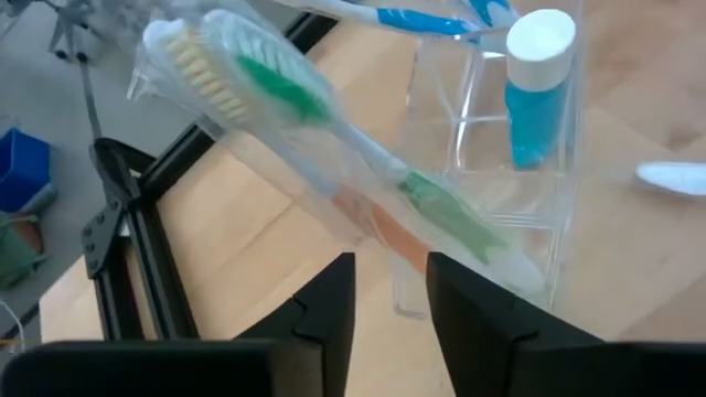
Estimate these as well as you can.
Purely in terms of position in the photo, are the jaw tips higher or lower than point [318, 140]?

lower

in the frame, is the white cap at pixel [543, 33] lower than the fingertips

no

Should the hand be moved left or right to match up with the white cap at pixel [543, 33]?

right

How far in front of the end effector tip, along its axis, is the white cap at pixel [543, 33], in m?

0.042 metres

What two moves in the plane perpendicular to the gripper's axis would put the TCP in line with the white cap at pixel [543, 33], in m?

0.056 metres right and 0.069 metres up

